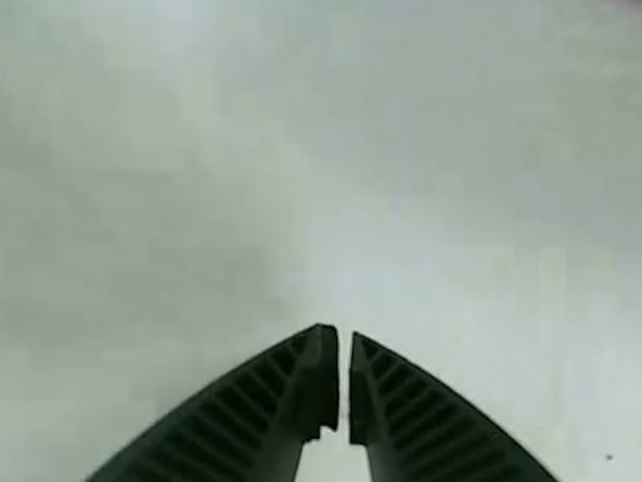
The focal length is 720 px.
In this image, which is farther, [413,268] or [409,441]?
[413,268]

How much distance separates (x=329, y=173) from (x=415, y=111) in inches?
0.87

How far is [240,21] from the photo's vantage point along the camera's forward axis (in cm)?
14.7

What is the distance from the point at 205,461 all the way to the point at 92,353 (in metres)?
0.064

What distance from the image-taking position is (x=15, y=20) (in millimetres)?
146

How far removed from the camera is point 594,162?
150 mm

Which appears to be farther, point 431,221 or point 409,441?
point 431,221

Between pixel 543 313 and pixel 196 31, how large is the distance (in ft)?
0.303

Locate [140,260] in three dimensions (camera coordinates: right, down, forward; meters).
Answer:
(-0.036, 0.004, 0.149)

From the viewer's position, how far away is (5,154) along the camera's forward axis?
0.147 meters

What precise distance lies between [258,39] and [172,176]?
3.3 cm

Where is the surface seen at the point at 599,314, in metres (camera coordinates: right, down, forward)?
(0.060, 0.016, 0.152)

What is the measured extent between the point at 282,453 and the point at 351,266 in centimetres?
5.4

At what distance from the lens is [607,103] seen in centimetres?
14.9

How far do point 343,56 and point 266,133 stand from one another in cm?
2.2

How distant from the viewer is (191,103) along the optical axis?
0.484 ft

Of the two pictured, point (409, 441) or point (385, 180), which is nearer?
point (409, 441)

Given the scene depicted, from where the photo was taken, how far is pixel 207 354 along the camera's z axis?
15.1cm

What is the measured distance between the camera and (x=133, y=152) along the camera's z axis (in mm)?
148

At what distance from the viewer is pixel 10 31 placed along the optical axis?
0.478ft

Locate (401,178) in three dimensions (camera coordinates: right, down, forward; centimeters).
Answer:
(1.7, -1.3, 14.9)
